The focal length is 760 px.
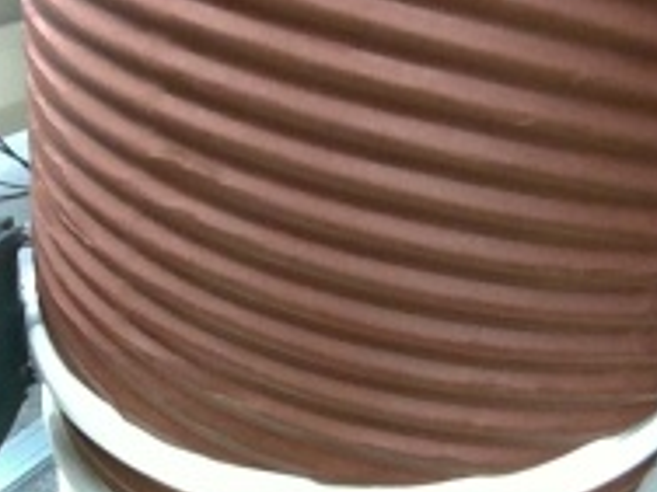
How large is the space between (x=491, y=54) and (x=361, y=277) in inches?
0.69

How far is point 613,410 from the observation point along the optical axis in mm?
66

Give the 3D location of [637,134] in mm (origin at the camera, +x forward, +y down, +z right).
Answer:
(55, -8, 22)

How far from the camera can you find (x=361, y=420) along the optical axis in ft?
0.194

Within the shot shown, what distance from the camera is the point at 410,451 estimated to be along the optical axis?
0.061 metres

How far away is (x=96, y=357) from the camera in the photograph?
0.216 ft

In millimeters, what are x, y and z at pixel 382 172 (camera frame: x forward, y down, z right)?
(51, -5, 4)

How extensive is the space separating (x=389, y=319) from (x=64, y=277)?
3.0 centimetres

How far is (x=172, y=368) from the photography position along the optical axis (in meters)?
0.061

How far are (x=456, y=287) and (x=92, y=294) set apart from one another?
0.031 m

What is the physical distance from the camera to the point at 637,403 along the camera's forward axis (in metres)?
0.068

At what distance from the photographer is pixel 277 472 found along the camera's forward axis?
6.2 centimetres

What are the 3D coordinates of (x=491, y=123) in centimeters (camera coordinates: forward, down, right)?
(5.1, -0.8, 1.1)

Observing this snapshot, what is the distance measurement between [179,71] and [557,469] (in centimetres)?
4.5

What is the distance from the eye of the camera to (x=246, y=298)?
0.184 ft

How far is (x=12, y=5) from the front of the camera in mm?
1421

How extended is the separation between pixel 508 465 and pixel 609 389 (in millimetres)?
11
